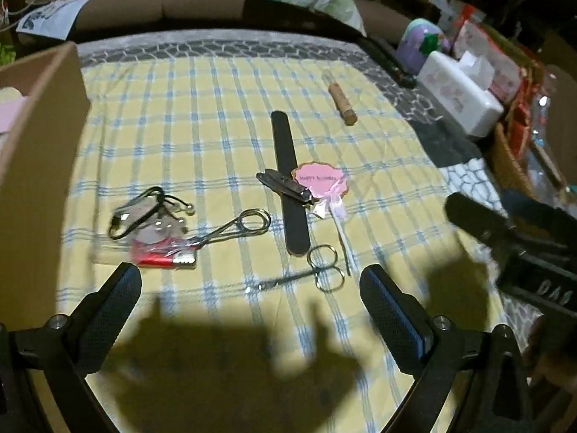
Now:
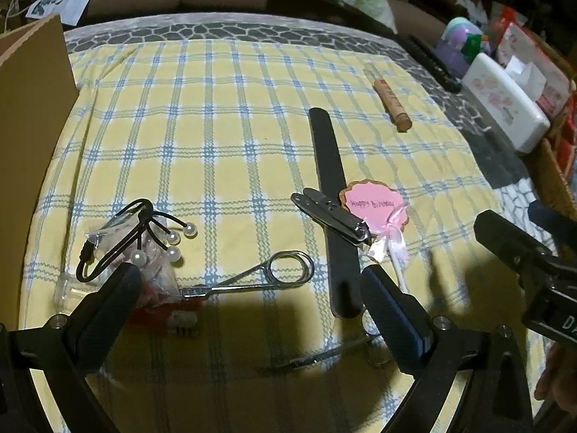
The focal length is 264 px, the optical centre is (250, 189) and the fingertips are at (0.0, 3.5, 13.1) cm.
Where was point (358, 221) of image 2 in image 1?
[303, 188]
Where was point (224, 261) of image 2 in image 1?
[210, 218]
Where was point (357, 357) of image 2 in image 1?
[309, 283]
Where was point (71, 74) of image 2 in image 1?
[85, 92]
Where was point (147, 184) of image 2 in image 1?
[154, 171]
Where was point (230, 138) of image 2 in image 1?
[211, 136]
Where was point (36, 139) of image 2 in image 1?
[60, 143]
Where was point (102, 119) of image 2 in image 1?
[113, 126]
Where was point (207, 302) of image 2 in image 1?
[201, 249]
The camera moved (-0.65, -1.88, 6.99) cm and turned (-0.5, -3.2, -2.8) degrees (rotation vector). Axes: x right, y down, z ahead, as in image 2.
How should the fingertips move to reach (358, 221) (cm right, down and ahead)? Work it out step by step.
Match in image 1: (303, 188)
Lens distortion: too large to triangulate
Estimated depth ≈ 14.6 cm
Right of the camera ≈ 6.4 cm
Down from the camera ≈ 1.9 cm
From the fingertips = (right, down, depth) - fingertips = (6.4, 1.9, 14.6) - (0.0, 3.5, 13.1) = (6.4, -1.6, 1.5) cm
If I closed now, would that point be between the fingertips? no
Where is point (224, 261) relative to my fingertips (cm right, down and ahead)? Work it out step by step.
Match in image 1: (210, 218)
Lens distortion: small
Without the rotation = (210, 218) rotated by (0.5, 3.2, 2.8) degrees = (224, 214)
Disparity in y = 214 - 261 = -47 px
Pixels from centre = 214 - 189 = 25 px
Depth = (focal length · move down - pixels from centre · move ahead) / disparity = (264 · (-1.88) - 25 · 6.99) / (-47) = (-496.32 - 174.75) / (-47) = -671.07 / (-47) = 14.3 cm
Right of the camera = (x - centre x) · depth / focal length = (224 - 250) · 14.3 / 264 = -1.4 cm
Down from the camera = (y - centre y) · depth / focal length = (261 - 189) · 14.3 / 264 = 3.9 cm
From the fingertips = (right, down, depth) - fingertips = (-1.4, 3.9, 14.3) - (0.0, 3.5, 13.1) = (-1.4, 0.4, 1.2) cm
If I closed now, would that point be between the fingertips? maybe
